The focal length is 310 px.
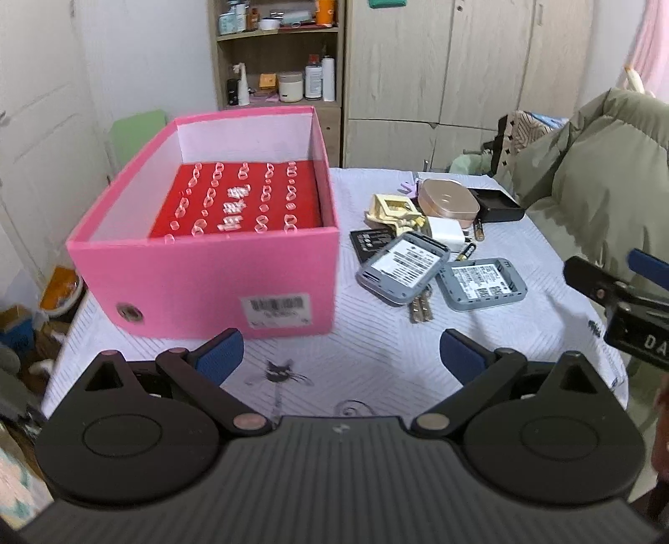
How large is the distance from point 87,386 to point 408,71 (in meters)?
1.232

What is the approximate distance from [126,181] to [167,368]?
25.4 cm

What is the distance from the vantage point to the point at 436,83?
3.341 feet

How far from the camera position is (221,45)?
923 mm

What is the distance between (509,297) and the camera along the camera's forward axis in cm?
27.3

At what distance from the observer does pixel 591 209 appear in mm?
315

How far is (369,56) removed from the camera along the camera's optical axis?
941mm

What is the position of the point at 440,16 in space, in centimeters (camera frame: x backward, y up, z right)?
(-82.3, 89.6, 37.5)

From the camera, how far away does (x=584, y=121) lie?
0.368m

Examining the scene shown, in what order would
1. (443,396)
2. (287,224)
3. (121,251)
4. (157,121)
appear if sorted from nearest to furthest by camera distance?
1. (121,251)
2. (443,396)
3. (287,224)
4. (157,121)

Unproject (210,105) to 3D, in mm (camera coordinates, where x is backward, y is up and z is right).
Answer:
(-1318, 776, -640)

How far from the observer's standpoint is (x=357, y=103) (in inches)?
42.28

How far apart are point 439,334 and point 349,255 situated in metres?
0.125

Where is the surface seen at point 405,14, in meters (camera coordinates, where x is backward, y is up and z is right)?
(-0.824, 0.874, 0.241)

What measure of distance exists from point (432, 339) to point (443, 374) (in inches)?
1.35

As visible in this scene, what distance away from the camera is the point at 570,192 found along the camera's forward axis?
371mm

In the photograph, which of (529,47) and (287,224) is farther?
(529,47)

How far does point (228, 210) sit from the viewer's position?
0.331 m

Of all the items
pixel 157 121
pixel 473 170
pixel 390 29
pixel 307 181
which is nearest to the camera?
pixel 307 181

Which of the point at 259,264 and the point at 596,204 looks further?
the point at 596,204

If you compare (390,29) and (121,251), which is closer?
(121,251)

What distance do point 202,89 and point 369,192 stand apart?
4.353 ft

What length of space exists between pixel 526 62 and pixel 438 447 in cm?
146.7
